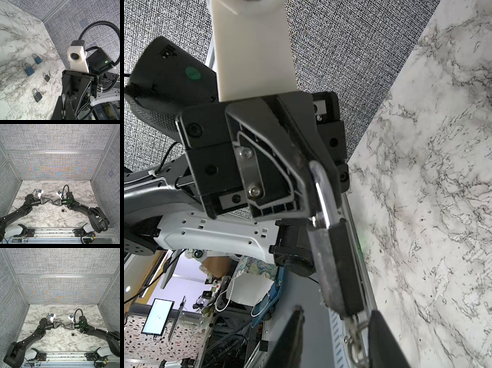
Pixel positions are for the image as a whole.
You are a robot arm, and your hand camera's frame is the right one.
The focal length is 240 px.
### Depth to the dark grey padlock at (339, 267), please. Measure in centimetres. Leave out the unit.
7.8

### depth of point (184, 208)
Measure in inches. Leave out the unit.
14.2

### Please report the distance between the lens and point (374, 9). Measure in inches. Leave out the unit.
21.7

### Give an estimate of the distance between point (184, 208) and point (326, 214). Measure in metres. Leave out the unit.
0.330

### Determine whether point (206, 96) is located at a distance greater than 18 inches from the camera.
no

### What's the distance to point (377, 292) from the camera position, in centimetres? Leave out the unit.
36.6

